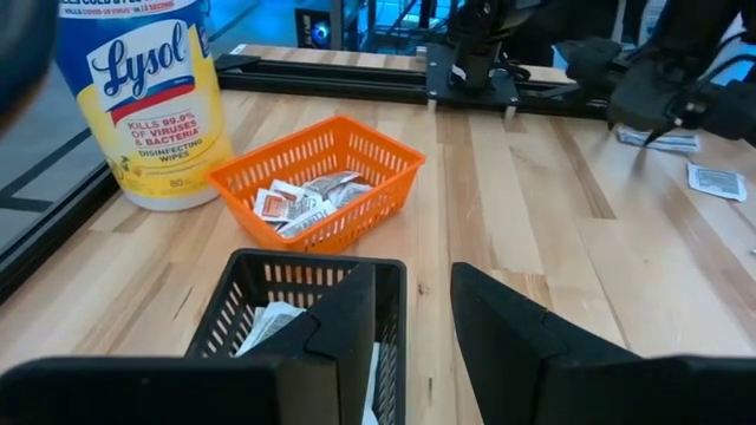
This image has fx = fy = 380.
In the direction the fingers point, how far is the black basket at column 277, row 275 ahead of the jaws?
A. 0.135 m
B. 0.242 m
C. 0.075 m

A

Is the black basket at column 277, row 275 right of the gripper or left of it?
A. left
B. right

A

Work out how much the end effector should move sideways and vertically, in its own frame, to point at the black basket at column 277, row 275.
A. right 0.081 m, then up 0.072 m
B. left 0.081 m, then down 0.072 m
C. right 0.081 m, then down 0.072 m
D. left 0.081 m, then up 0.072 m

B

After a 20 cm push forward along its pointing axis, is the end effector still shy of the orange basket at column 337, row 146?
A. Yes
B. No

A

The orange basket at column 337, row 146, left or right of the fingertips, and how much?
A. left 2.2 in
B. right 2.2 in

A

